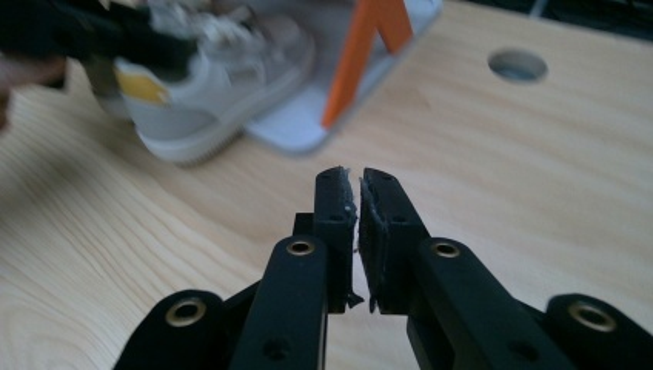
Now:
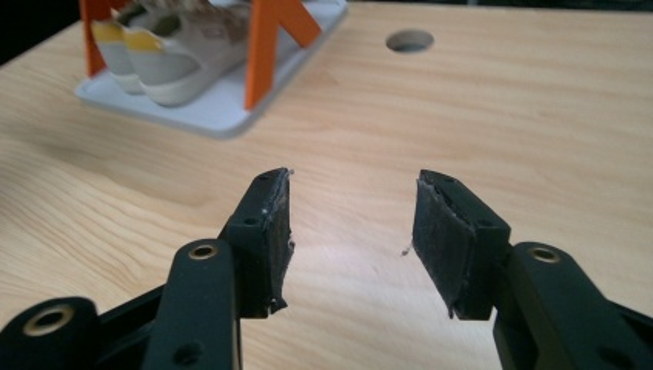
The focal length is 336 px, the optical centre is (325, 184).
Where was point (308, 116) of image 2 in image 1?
[393, 144]
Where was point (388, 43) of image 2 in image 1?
[491, 64]
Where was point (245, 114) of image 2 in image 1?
[321, 132]
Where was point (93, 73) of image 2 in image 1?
hidden
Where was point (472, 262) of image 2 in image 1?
on the gripper
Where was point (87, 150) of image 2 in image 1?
[131, 137]
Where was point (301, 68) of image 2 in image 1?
[384, 77]
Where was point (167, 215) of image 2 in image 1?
[221, 245]
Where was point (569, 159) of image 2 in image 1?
out of view
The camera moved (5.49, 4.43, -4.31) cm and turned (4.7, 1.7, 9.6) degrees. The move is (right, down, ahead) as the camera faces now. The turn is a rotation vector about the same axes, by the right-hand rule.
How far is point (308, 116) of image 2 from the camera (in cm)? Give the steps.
Match in image 1: (393, 144)
Lens distortion: small
With the camera's turn undone = (393, 144) rotated by (-4.7, -1.7, -9.6) degrees = (377, 162)
Parallax in x = 377 - 308 = 69 px
Pixels from centre = 377 - 325 = 52 px
Depth = (focal length * move right - pixels from centre * move ahead) / parallax = (336 * 5.49 - 52 * (-4.31)) / 69 = (1844.64 - (-224.12)) / 69 = 2068.76 / 69 = 30.0 cm
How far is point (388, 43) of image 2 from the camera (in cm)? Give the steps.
Match in image 1: (491, 64)
Lens distortion: small
With the camera's turn undone = (491, 64) rotated by (-4.7, -1.7, -9.6) degrees = (455, 72)
Parallax in x = 455 - 388 = 67 px
Pixels from centre = 455 - 325 = 130 px
Depth = (focal length * move right - pixels from centre * move ahead) / parallax = (336 * 5.49 - 130 * (-4.31)) / 67 = (1844.64 - (-560.3)) / 67 = 2404.94 / 67 = 35.9 cm
